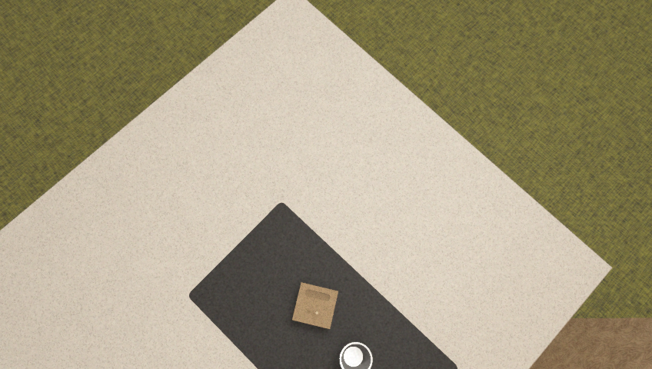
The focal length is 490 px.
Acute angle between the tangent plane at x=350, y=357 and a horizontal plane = 0 degrees
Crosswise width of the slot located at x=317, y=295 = 0.013 m
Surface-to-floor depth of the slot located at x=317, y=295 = 0.008 m
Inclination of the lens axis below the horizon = 74 degrees
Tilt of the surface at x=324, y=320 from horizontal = 0 degrees
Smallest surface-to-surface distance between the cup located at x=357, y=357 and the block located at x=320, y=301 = 0.041 m
